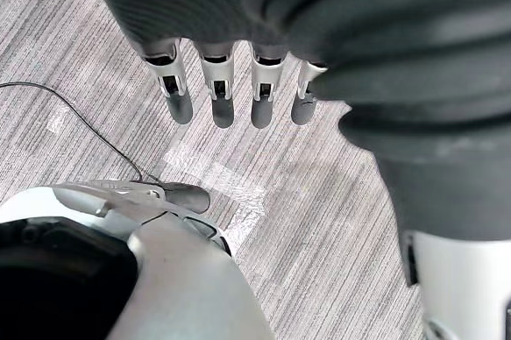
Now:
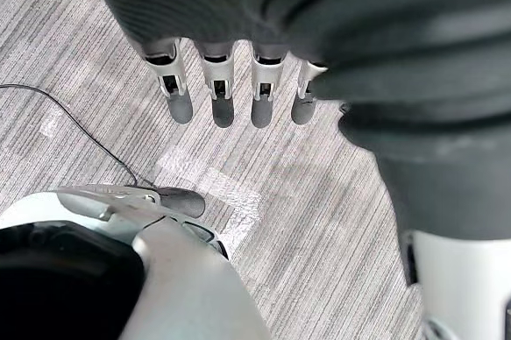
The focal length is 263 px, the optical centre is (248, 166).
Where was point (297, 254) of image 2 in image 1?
[303, 249]
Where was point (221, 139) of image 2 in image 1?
[225, 134]
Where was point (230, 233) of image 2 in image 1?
[236, 228]
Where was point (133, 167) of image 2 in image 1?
[138, 163]
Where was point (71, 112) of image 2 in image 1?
[77, 109]
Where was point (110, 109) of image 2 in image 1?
[114, 105]
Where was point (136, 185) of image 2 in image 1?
[141, 180]
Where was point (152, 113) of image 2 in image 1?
[156, 109]
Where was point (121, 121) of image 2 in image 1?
[126, 117]
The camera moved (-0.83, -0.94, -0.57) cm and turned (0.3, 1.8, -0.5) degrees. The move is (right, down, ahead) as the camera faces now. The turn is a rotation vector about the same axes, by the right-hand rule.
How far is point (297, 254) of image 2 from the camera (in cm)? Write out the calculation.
In image 1: (303, 249)
Lens distortion: small
Without the rotation = (303, 249) rotated by (-0.3, -1.8, 0.5) degrees = (294, 250)
Shift in y = 250 − 254 = -4 px, too small to triangulate
Depth ≈ 66.1 cm
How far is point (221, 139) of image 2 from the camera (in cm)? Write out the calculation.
In image 1: (225, 134)
Lens distortion: small
Without the rotation = (225, 134) rotated by (-0.3, -1.8, 0.5) degrees = (217, 135)
Shift in x = 217 − 221 = -4 px, too small to triangulate
Depth ≈ 63.0 cm
